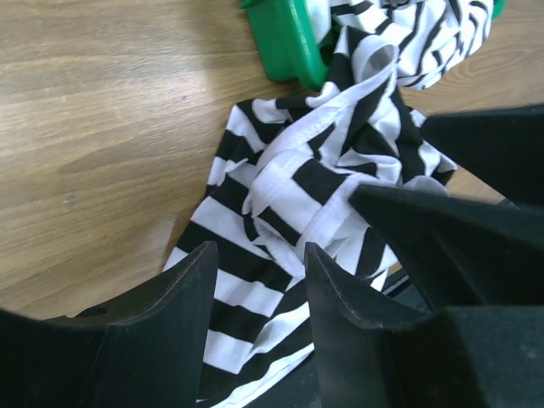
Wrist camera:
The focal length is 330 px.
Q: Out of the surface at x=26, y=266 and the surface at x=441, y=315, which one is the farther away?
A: surface at x=26, y=266
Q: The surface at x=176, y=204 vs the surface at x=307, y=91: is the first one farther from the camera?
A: No
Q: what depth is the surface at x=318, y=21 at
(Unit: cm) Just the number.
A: 19.5
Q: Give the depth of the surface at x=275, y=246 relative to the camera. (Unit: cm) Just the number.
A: 19.0
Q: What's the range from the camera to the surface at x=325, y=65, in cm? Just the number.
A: 18.8
